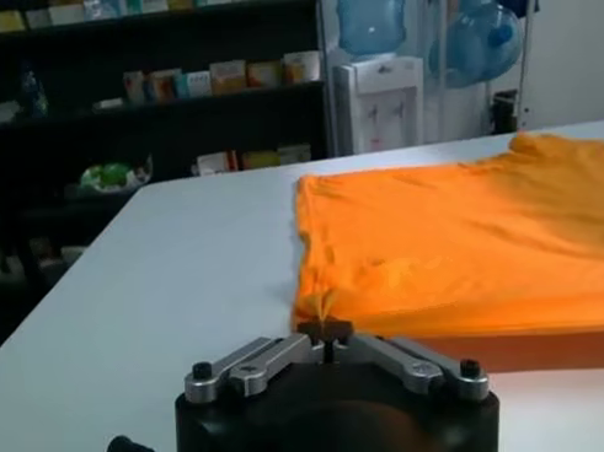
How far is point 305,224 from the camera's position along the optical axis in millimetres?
446

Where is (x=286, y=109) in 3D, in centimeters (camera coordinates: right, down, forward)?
(-7.4, -53.5, 186.8)

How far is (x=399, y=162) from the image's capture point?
25.27 inches

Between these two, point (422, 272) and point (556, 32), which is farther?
point (556, 32)

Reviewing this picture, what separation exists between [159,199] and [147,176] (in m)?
1.343

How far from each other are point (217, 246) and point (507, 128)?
5.972 ft

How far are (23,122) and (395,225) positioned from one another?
174.8 cm

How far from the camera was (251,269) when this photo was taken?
0.398 meters

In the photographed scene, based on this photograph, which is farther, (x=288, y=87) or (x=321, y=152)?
(x=321, y=152)

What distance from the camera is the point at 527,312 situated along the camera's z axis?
268 millimetres

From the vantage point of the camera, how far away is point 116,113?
1829 millimetres

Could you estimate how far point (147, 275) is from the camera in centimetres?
41.1

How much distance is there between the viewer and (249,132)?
6.225 ft

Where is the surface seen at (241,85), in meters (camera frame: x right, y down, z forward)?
(-0.260, -0.606, 1.745)

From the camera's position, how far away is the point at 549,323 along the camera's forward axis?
260mm

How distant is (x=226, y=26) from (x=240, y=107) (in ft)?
1.106

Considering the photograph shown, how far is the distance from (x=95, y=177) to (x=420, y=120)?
1.380 m

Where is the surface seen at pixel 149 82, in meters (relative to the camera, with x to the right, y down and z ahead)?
(-0.665, -0.623, 1.761)

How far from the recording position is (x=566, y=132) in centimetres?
67.7

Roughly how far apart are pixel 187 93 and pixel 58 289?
1506mm

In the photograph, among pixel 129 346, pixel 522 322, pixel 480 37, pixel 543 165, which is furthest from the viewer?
pixel 480 37

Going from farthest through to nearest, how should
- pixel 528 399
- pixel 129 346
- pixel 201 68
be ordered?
pixel 201 68 > pixel 129 346 > pixel 528 399

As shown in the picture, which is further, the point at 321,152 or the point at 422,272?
the point at 321,152
